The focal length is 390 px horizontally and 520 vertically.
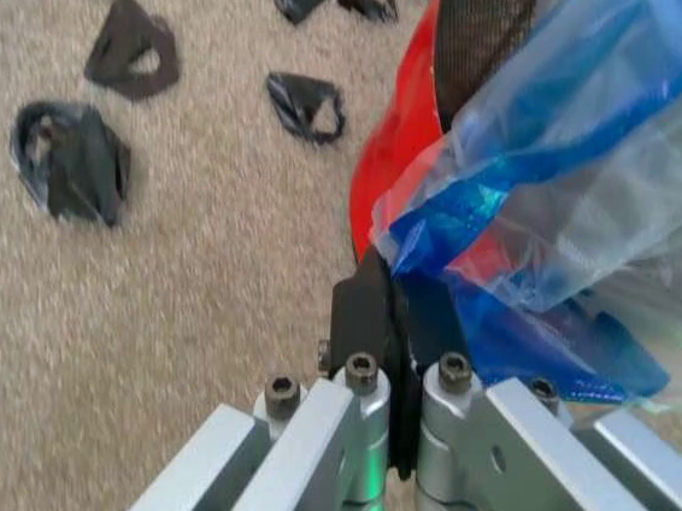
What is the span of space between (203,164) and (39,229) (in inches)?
4.22

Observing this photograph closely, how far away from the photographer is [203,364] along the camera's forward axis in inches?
10.42

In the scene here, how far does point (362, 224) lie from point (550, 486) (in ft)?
0.78

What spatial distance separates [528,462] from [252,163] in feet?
0.92

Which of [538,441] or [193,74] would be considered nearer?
[538,441]

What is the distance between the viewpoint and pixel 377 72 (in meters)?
0.38

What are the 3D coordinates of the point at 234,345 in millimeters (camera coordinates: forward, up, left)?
(275, -47, 74)

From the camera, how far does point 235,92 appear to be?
322 mm

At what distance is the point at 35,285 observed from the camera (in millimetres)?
244

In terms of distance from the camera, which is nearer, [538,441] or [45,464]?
[538,441]

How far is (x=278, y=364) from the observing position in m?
0.28

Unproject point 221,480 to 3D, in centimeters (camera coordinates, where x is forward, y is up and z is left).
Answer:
(6.8, -2.9, 2.1)

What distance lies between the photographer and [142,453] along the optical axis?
0.24 metres

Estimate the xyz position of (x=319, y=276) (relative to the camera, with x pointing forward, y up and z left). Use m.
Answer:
(0.308, -0.013, 0.016)

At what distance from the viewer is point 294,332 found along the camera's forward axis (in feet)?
0.96

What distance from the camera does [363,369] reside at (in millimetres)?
90

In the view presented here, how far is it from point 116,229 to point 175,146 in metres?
0.06

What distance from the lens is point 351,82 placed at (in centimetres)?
36.4

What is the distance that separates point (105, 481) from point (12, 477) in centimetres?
4.6

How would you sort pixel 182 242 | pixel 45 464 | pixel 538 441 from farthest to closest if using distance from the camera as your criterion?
pixel 182 242, pixel 45 464, pixel 538 441

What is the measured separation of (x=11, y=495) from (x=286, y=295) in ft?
0.59

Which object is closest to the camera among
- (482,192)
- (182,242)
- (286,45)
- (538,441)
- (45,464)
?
(538,441)

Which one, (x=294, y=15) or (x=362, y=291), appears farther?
(x=294, y=15)
